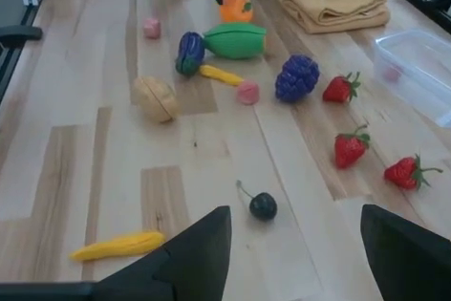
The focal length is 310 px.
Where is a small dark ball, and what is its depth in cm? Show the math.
Location: (263, 204)
Endpoints: (254, 197), (273, 217)
Size in the image = √((273 - 254)² + (217 - 197)²) = 28 px
True size ≈ 2.4 cm
Depth = focal length × true size / size in the image = 310 × 2.4 / 28 = 26.6 cm
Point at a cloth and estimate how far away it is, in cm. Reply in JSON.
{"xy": [327, 10], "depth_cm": 52.0}
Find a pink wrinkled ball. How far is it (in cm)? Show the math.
Location: (248, 90)
Endpoints: (247, 80), (247, 104)
Size in the image = 104 - 80 = 24 px
True size ≈ 2.9 cm
Depth = focal length × true size / size in the image = 310 × 2.9 / 24 = 37.5 cm
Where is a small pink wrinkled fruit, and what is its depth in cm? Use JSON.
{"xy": [150, 23], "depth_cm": 45.5}
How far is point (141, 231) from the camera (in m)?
0.261
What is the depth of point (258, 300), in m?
0.237
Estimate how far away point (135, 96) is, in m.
0.335
